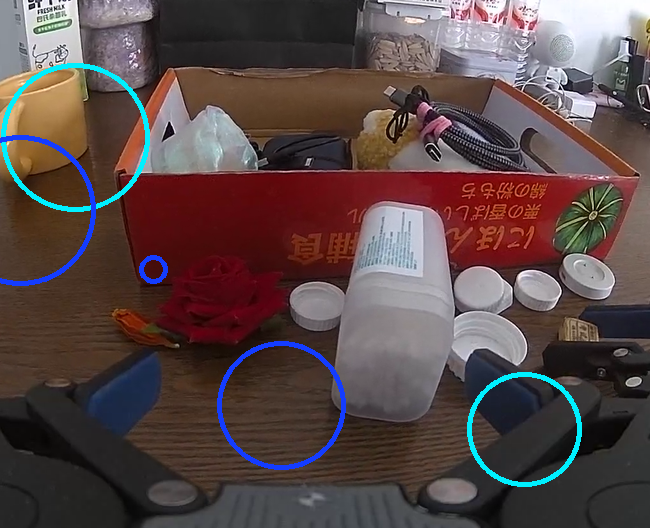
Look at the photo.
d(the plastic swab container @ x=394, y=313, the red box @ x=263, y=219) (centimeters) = 10.2
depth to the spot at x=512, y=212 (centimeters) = 26.5
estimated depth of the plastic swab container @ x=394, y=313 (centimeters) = 16.4
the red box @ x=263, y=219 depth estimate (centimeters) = 24.0
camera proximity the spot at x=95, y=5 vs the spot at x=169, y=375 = spot at x=169, y=375
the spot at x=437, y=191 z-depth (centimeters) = 24.6
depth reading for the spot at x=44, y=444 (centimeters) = 7.8
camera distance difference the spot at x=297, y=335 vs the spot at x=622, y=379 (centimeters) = 6.9
